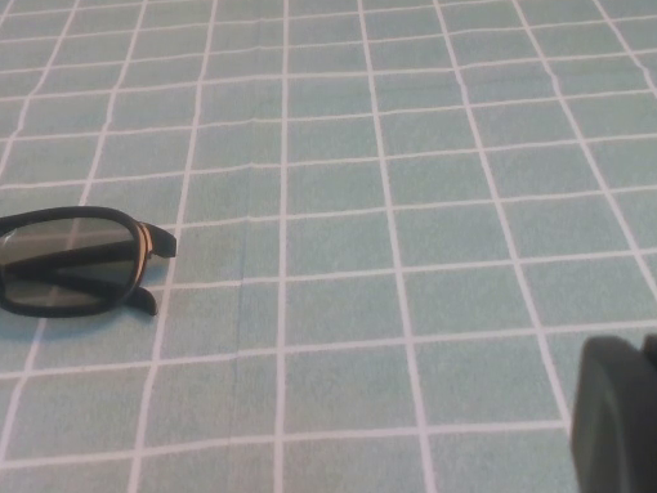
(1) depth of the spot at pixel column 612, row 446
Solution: 100 millimetres
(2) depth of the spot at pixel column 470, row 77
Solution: 467 millimetres
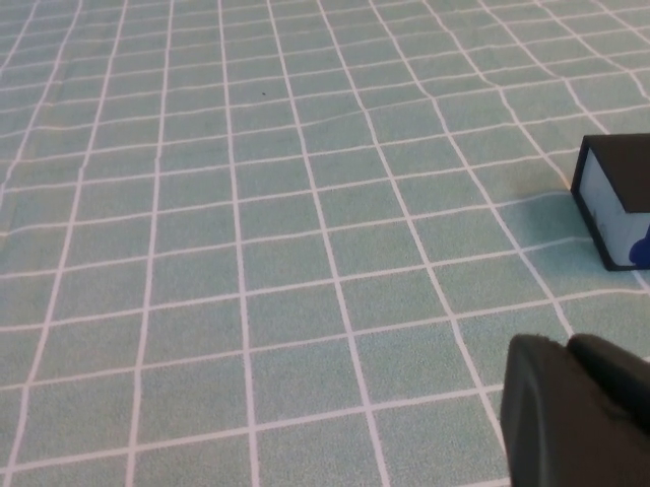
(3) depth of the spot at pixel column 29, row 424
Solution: 258 millimetres
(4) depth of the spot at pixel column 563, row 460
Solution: 70 millimetres
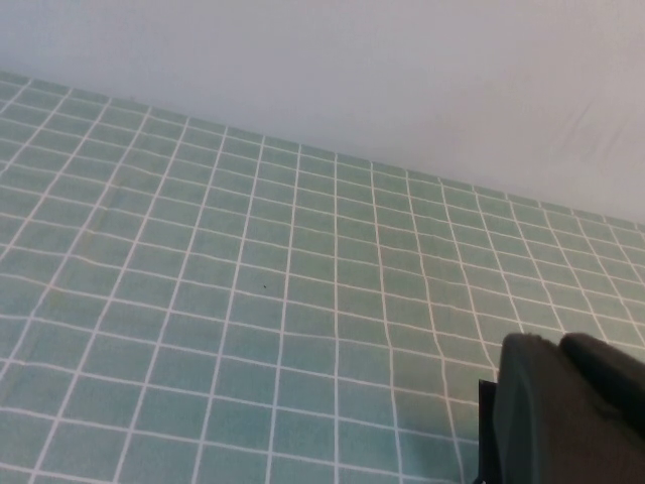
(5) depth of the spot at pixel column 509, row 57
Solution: 701 millimetres
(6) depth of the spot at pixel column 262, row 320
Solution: 520 millimetres
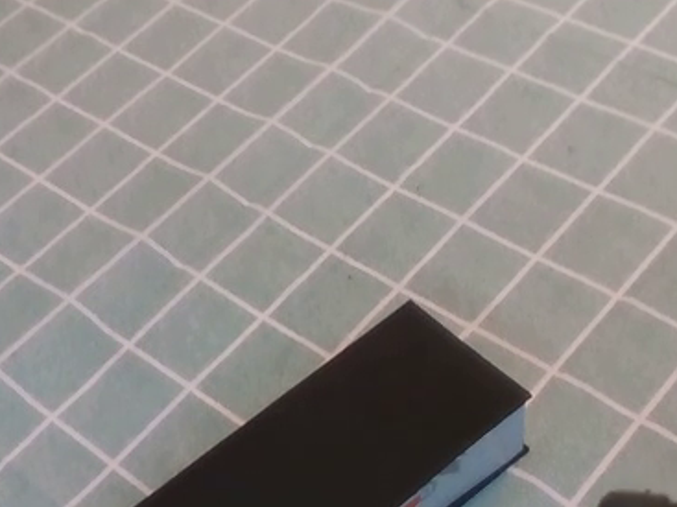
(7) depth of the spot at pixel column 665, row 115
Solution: 528 millimetres
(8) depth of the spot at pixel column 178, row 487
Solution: 370 millimetres
